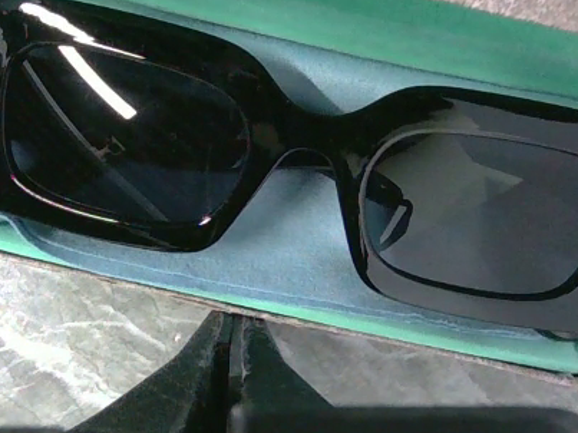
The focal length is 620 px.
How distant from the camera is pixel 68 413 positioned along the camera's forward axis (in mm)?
151

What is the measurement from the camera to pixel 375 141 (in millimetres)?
124

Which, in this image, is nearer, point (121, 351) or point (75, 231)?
point (75, 231)

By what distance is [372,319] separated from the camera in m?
0.138

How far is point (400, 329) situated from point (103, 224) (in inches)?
2.71

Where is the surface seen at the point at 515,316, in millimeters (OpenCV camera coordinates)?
(48, 21, 135)

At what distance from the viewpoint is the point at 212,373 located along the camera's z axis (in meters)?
0.098

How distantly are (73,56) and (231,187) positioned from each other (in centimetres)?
4.0

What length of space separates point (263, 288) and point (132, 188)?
1.40 inches

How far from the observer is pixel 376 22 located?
0.116 metres

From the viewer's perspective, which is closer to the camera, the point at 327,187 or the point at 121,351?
the point at 327,187

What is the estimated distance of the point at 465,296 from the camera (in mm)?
133

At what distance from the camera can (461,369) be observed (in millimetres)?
155

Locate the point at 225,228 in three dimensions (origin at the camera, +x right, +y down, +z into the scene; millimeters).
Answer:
(-13, 3, 130)

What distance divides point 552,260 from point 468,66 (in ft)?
0.144

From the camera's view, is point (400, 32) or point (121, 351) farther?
point (121, 351)

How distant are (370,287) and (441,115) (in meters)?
0.038

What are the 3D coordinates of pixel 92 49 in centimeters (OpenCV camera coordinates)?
(-3.8, -3.2, 12.0)

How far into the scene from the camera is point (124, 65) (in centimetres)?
12.1

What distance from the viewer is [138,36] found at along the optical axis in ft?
0.393

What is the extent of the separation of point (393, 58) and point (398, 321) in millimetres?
56
